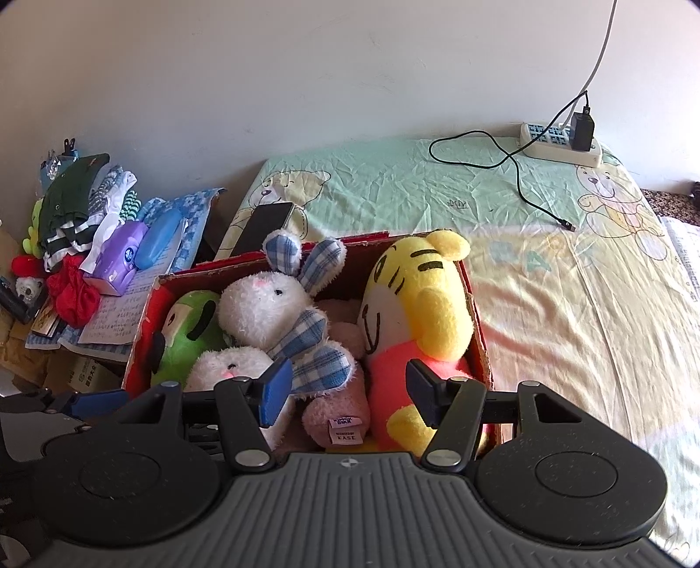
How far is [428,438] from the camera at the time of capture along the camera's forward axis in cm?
14.1

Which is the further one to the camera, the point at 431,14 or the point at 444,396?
the point at 431,14

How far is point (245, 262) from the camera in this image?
0.925 feet

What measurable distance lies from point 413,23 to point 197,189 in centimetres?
64.3

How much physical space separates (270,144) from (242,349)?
562 mm

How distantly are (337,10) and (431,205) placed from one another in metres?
0.382

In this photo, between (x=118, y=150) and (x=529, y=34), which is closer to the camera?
(x=529, y=34)

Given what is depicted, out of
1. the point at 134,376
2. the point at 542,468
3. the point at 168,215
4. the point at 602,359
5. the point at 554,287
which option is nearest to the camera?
the point at 542,468

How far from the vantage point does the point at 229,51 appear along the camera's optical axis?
47.5cm

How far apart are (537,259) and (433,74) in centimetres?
38.2

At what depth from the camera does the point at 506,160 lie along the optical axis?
0.512m

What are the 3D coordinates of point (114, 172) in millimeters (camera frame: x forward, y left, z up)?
(585, 555, 260)

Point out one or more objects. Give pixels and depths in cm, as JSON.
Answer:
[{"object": "bed", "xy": [547, 271], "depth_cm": 36.1}, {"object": "pink plush", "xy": [337, 411], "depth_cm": 18.8}, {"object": "power strip", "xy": [560, 144], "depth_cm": 47.1}, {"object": "red box", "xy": [145, 315], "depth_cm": 26.6}]

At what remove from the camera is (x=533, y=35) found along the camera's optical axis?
0.384 m

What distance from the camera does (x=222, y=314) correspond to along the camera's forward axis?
0.241 metres

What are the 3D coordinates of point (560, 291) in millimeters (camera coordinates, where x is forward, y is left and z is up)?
(339, -255, -10)

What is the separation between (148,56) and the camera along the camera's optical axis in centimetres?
46.0

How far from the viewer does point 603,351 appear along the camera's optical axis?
0.281m
